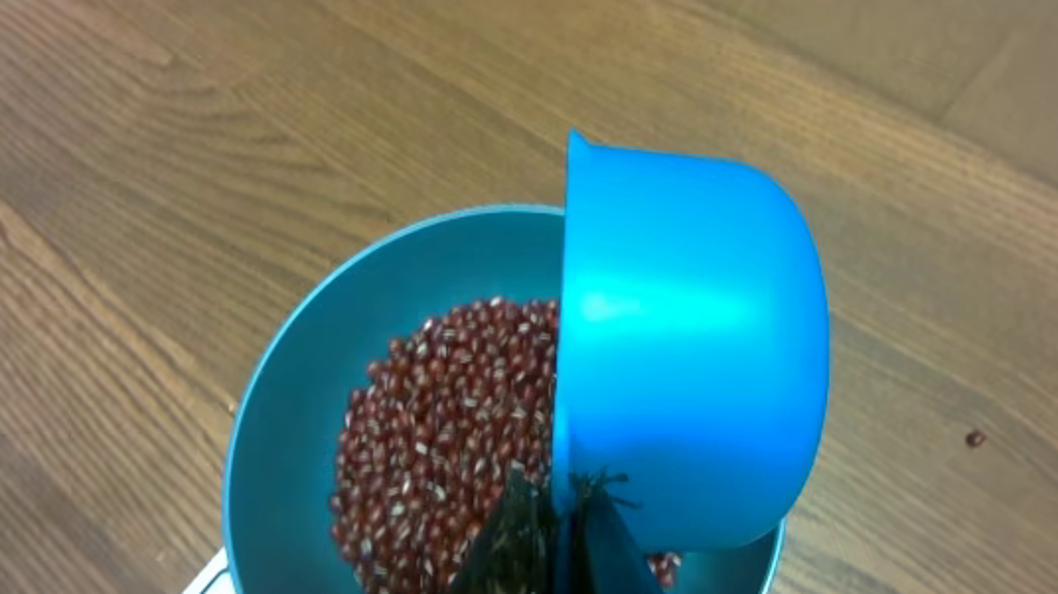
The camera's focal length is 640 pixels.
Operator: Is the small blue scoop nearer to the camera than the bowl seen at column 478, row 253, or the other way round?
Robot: The small blue scoop.
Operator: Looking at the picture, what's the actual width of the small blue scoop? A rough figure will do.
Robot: Approx. 4 cm.
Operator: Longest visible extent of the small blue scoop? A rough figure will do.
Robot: Approx. 7 cm.
